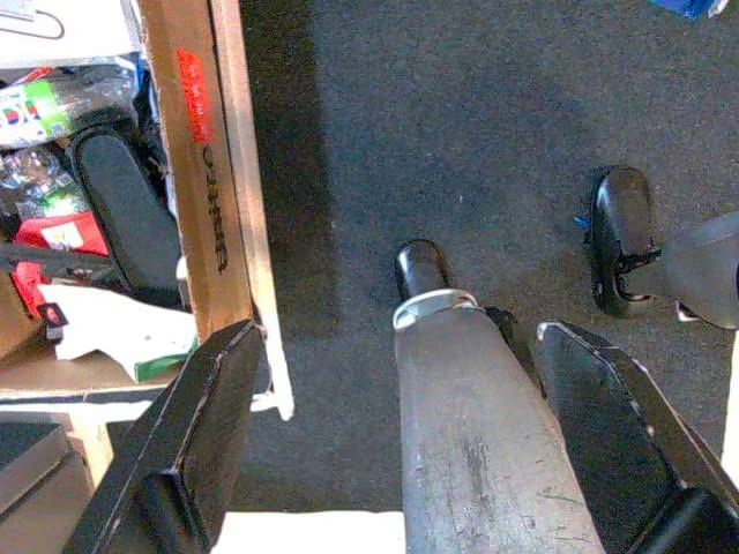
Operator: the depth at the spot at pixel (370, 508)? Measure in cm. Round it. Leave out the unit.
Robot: 74
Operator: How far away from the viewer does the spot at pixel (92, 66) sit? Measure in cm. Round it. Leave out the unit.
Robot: 54
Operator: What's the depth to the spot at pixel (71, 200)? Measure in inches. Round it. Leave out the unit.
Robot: 22
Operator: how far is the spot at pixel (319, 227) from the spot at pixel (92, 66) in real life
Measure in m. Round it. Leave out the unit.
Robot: 0.32
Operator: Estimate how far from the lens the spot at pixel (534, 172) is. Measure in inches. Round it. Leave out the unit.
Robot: 24
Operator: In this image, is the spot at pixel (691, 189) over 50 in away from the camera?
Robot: No
